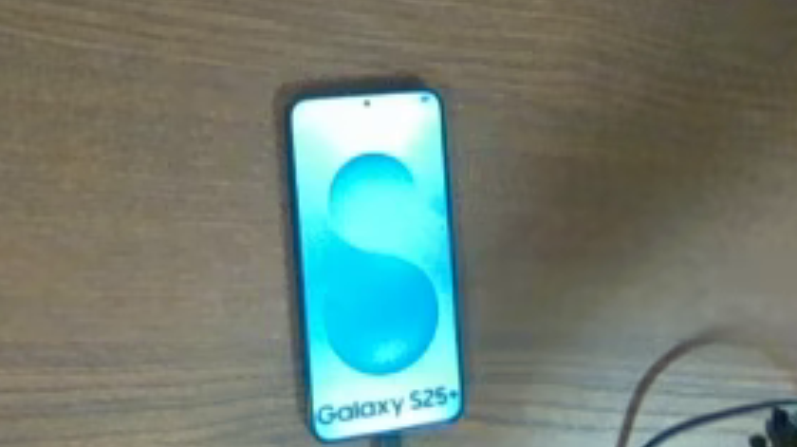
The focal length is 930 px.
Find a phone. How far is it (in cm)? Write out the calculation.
Location: (365, 138)
Endpoints: (362, 91), (388, 432)
Span in the image = √((388 - 362)² + (432 - 91)²) = 342 px
Physical span ≈ 15.9 cm
Distance = focal length · physical span / span in the image = 930 · 15.9 / 342 = 43.2 cm
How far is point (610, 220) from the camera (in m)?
0.477
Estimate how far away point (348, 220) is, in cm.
42.5
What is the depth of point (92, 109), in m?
0.403
